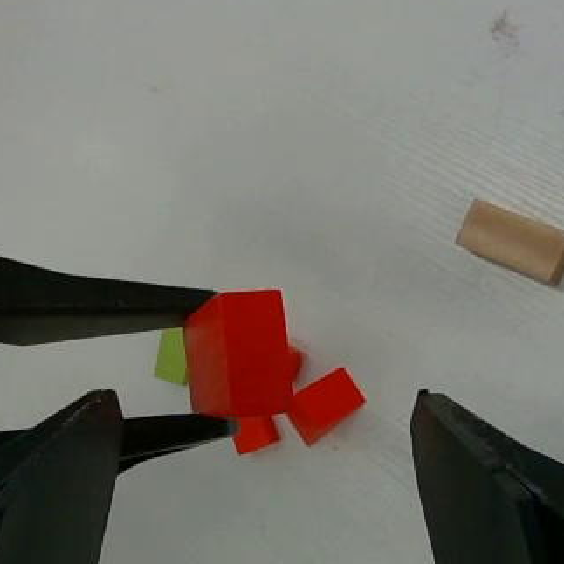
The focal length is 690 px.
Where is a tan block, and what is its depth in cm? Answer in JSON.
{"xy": [514, 240], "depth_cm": 32.8}
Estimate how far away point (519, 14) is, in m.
0.353
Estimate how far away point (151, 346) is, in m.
0.476
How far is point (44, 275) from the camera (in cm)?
15.8
